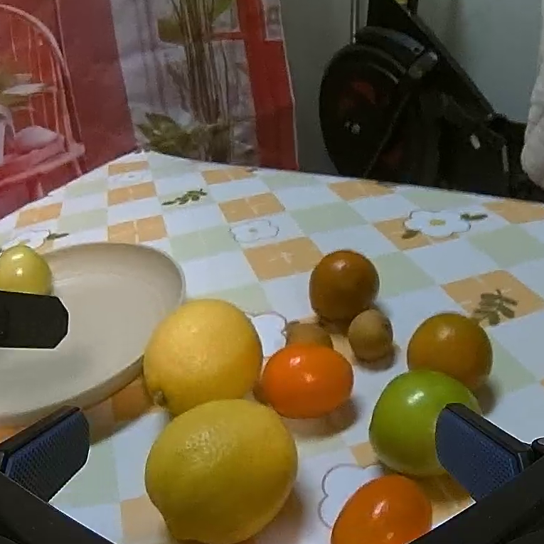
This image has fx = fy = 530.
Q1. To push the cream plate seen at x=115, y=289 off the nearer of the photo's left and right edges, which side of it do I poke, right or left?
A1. right

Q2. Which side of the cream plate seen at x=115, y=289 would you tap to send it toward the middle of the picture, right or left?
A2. left

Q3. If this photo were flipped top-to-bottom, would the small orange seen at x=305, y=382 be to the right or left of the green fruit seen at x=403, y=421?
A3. left

